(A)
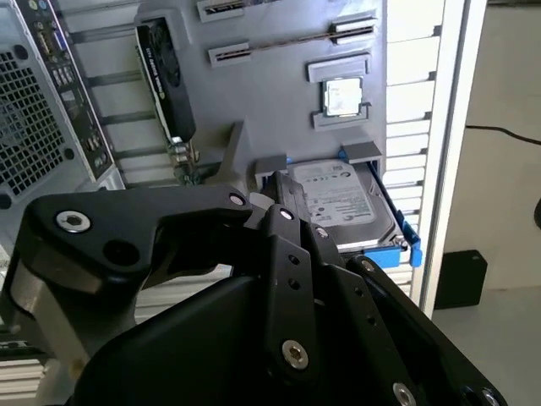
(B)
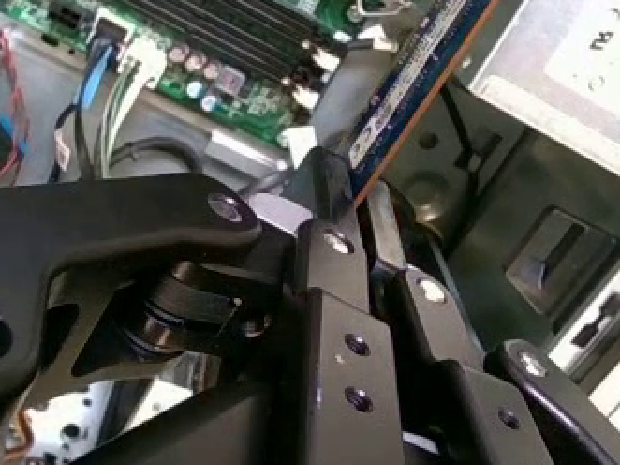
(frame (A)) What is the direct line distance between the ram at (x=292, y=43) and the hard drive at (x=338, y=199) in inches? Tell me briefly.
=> It's about 5.7 inches.
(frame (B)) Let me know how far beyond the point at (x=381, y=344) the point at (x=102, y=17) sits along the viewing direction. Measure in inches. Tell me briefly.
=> Just about 9.6 inches.
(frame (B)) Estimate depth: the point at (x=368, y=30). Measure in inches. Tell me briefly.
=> I'd estimate 14.2 inches.
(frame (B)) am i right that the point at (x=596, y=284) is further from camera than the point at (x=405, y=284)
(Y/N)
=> Y
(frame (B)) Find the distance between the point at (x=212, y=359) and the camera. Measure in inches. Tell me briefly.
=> It's about 4.4 inches away.
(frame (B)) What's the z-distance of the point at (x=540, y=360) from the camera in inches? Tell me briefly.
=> The depth is 4.7 inches.
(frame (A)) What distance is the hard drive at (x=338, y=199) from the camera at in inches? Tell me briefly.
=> That's 11.4 inches.
